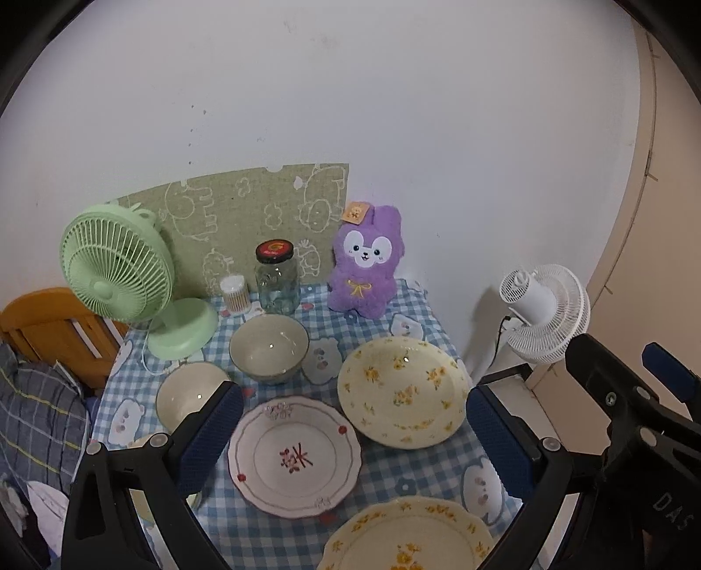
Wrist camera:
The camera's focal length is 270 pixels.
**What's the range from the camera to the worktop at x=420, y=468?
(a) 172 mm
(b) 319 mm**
b

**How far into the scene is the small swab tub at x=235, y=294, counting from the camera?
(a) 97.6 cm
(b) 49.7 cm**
b

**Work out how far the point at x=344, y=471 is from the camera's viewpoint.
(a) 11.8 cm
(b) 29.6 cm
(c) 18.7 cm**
b

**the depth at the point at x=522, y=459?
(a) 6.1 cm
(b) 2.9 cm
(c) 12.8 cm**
a

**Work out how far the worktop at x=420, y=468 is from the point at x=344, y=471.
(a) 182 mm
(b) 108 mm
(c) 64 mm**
b

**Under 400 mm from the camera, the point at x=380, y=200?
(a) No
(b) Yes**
a

